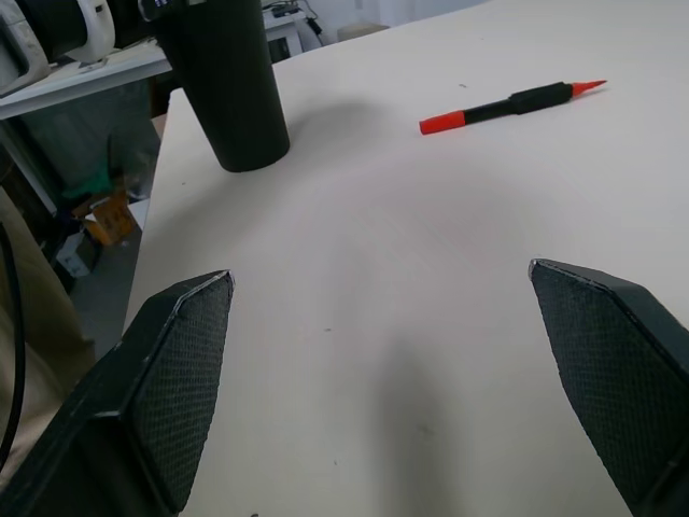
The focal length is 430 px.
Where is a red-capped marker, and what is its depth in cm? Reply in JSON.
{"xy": [510, 106], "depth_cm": 30.8}
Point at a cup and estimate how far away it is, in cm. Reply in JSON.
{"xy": [225, 81], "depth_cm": 28.9}
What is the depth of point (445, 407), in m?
0.145
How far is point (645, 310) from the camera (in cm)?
6.7
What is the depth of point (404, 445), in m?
0.139
